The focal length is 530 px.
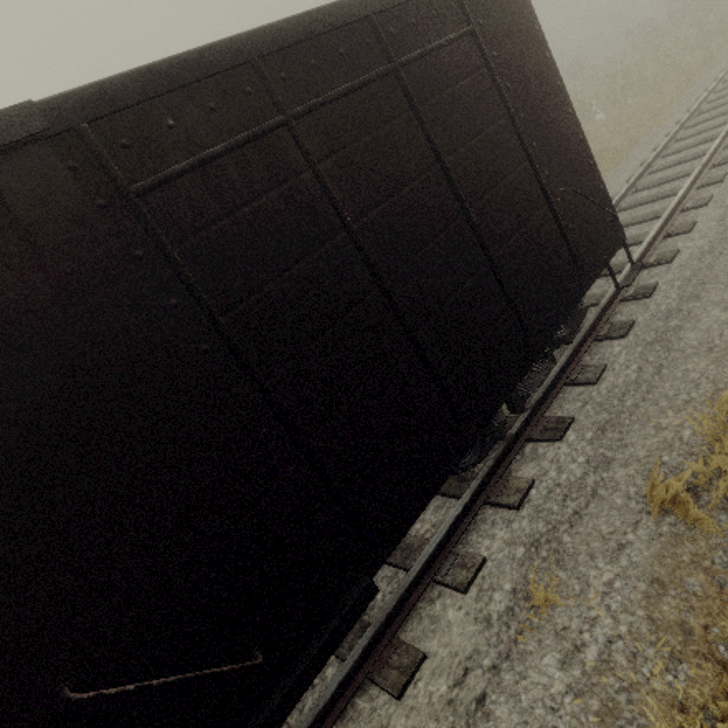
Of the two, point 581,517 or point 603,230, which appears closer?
point 581,517

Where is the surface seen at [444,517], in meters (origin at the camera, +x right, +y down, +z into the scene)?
(0.90, 1.69, 5.93)

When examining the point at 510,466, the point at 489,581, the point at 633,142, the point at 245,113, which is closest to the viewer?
the point at 245,113

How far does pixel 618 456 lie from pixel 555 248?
7.56ft

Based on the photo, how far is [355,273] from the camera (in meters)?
4.04

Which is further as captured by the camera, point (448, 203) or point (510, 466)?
point (510, 466)

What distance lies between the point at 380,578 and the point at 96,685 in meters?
3.32

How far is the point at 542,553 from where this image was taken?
492cm

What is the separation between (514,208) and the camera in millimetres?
5357

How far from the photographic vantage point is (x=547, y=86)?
592 centimetres

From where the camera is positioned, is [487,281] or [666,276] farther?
[666,276]

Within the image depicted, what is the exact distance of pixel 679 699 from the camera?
3.40m

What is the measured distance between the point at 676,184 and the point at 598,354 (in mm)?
6318

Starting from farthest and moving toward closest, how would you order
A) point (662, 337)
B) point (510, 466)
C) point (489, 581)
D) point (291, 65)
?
point (662, 337) → point (510, 466) → point (489, 581) → point (291, 65)

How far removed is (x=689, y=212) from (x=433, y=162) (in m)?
7.11

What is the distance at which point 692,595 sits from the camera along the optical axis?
13.5 feet

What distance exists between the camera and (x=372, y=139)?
4231 millimetres

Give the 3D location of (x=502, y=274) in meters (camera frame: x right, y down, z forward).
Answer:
(1.36, -0.89, 5.16)

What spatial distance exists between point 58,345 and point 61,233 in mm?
604

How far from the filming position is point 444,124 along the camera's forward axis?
479cm

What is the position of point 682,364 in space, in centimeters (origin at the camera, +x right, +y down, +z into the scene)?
(375, -2, 626)

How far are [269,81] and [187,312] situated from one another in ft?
5.80

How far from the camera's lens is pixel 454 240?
4.76m
